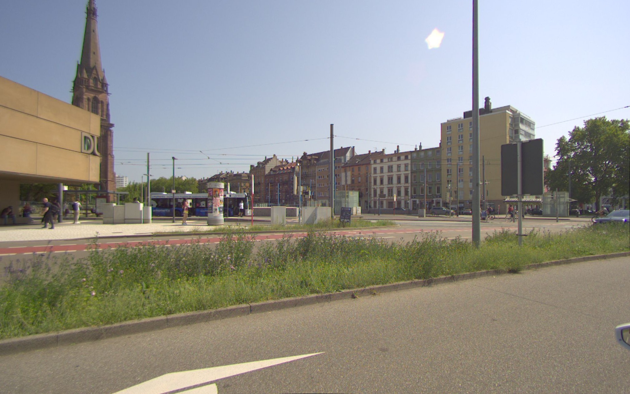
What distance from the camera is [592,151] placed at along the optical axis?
67.1m

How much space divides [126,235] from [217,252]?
11.7 metres

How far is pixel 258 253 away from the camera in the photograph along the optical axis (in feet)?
23.5

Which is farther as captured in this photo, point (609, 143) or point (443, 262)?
point (609, 143)

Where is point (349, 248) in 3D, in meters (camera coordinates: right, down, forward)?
(0.74, 1.07, 7.37)

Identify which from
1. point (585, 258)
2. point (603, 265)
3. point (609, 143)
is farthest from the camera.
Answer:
point (609, 143)

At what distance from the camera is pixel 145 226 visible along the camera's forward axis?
1989cm

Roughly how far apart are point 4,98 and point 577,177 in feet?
294

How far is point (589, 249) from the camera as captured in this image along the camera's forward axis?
9226mm

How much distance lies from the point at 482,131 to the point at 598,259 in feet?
254

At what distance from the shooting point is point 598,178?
6642 centimetres

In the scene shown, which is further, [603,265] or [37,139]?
[37,139]

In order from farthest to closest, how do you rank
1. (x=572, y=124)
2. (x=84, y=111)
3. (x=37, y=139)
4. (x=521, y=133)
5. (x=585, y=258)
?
1. (x=521, y=133)
2. (x=572, y=124)
3. (x=84, y=111)
4. (x=37, y=139)
5. (x=585, y=258)

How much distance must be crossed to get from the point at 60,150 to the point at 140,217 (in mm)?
6145

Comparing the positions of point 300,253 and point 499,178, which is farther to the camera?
point 499,178

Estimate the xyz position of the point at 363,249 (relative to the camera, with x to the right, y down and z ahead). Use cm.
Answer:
(102, 106, 714)

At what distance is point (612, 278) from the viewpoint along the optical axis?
6.43 metres

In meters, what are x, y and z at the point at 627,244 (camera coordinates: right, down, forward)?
(10.00, 1.40, 10.43)

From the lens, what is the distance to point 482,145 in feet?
253

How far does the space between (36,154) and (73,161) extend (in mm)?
2804

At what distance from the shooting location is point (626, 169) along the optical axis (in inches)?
2540

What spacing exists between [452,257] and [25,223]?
967 inches

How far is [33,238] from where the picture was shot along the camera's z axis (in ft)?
44.4
